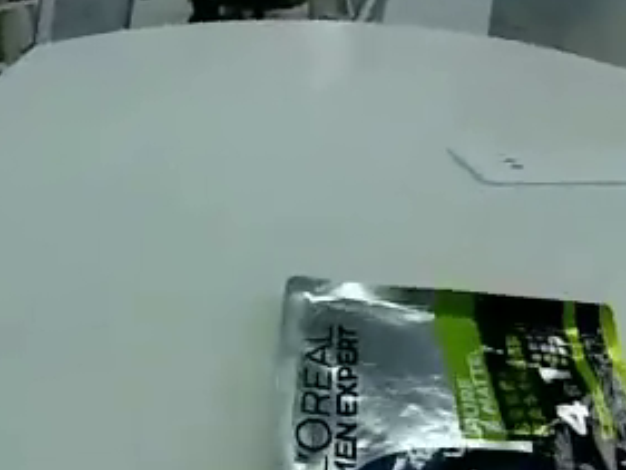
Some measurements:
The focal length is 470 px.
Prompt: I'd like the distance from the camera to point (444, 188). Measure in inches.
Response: About 11.4 inches

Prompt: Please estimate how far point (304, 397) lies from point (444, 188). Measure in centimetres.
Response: About 18.3 centimetres

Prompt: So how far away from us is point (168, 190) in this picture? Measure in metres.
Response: About 0.266 metres

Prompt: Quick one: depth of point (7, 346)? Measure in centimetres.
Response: About 16.0 centimetres

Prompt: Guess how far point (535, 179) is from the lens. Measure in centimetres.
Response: About 31.8 centimetres

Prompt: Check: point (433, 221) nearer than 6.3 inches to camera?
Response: No

